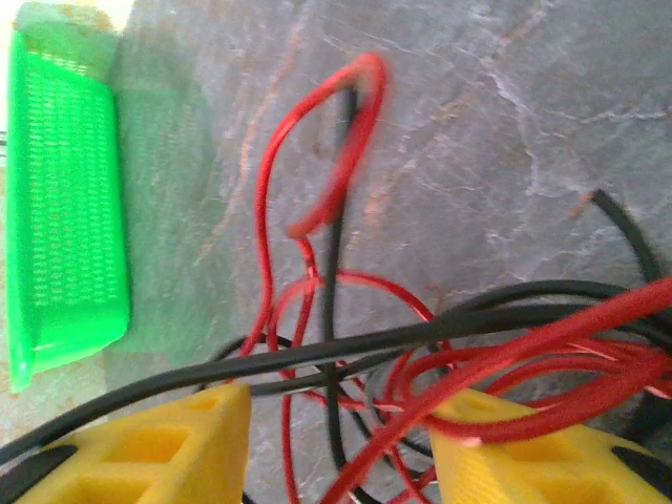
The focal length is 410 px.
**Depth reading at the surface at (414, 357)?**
approximately 0.142 m

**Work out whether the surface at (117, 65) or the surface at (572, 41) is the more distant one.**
the surface at (117, 65)

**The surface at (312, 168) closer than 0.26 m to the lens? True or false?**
true

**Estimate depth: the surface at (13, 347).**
approximately 0.346 m

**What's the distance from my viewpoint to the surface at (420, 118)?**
approximately 0.143 m

